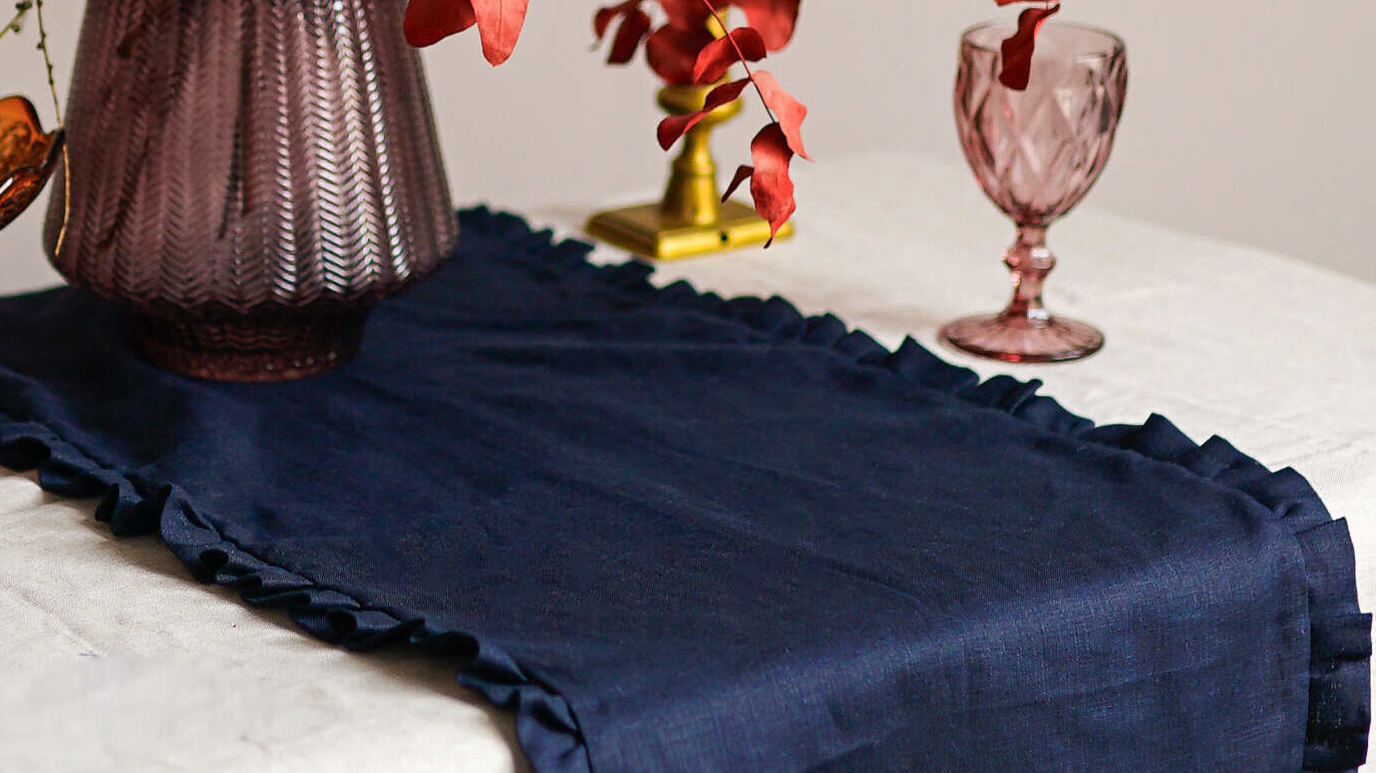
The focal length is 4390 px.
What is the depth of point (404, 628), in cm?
171.6
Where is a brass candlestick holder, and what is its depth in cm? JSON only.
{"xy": [691, 166], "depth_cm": 227.5}
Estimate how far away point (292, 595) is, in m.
1.753
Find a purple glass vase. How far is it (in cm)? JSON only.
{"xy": [247, 138], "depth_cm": 196.6}
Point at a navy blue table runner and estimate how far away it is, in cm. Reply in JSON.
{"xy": [794, 760], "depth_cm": 169.7}
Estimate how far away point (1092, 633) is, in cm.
177.5
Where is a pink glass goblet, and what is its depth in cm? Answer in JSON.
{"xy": [1036, 169], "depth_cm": 213.6}
